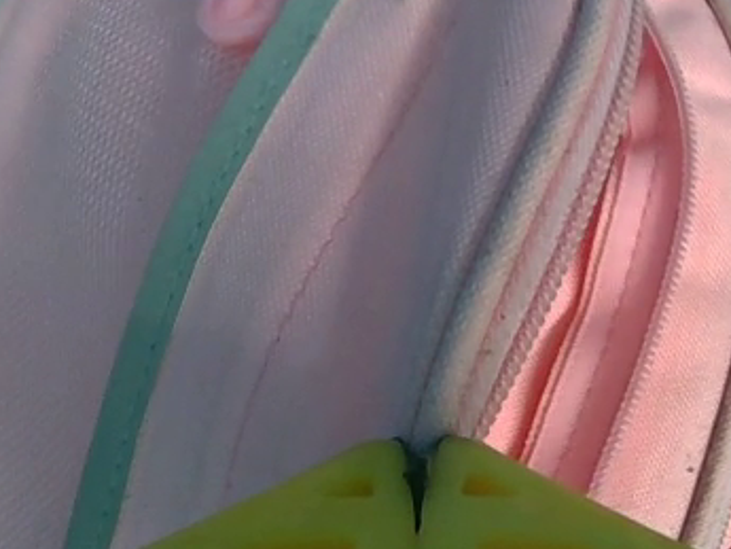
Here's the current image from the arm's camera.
Give me the depth of pixel <535, 511>. (Unit: inches) A rough figure will do. Number only.
Answer: 3
Is pixel <560, 439> nearer than 3.4 inches to the camera or not? Reply YES or NO.
Answer: NO
Distance from camera: which is greater, pixel <191, 64> or pixel <441, 465>?
Answer: pixel <191, 64>
Quick one: depth of pixel <691, 450>? (Unit: inches) A rough figure will do. Number only.
Answer: 6
I want to know how far pixel <246, 516> is from the camera. (Unit: inches) A rough figure will do. Number only.
Answer: 3
depth of pixel <549, 174>
(Unit: inches) A rough figure will do. Number only.
Answer: 4
Find the distance between pixel <191, 64> and pixel <535, 511>. (Unit: inches) A rough figure will do. Number only.
Answer: 4
What's the distance between pixel <549, 174> and pixel <246, 516>? (Unit: inches) A rough figure will do. Number only.
Answer: 2
